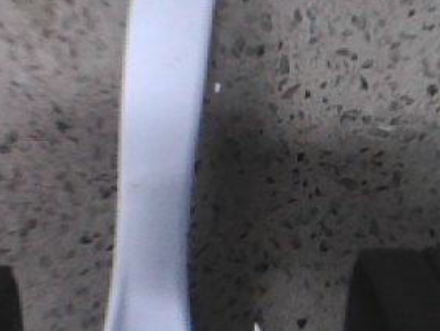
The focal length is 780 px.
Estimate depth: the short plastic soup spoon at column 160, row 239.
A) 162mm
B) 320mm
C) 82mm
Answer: A)
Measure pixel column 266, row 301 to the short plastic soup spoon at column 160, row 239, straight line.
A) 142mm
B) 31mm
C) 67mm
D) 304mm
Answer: B)
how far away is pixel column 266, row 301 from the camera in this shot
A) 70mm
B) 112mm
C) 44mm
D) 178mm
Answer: D)
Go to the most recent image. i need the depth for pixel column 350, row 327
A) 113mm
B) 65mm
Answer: A)
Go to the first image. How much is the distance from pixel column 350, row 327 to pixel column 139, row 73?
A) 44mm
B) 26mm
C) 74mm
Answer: C)
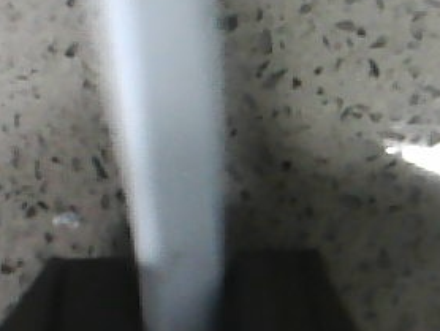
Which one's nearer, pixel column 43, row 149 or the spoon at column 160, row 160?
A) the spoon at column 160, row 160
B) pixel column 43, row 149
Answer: A)
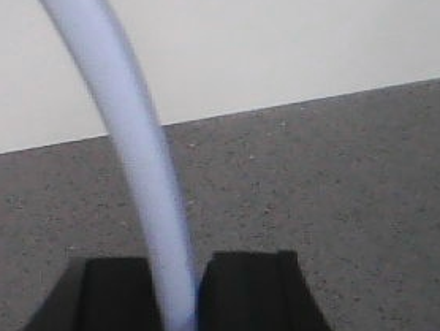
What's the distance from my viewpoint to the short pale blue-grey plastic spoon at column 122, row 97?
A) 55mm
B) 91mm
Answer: B)
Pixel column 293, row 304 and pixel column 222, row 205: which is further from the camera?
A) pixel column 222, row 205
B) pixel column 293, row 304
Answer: A)
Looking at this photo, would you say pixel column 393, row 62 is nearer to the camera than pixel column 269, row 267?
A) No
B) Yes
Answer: A)
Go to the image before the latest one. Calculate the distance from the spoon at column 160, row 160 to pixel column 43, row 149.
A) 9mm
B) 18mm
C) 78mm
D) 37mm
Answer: D)
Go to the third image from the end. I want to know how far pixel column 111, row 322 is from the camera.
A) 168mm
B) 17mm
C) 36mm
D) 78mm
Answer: A)
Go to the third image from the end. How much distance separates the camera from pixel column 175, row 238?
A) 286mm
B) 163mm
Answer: B)
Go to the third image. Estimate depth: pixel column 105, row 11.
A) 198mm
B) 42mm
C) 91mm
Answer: C)
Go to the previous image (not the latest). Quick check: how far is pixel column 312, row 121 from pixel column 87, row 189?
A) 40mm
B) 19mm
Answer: A)
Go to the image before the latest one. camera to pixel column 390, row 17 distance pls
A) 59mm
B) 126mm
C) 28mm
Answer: B)
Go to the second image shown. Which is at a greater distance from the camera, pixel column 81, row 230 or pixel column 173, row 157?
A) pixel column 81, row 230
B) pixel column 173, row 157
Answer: A)
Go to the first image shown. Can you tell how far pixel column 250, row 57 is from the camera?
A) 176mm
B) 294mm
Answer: A)
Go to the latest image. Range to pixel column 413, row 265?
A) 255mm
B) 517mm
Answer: B)
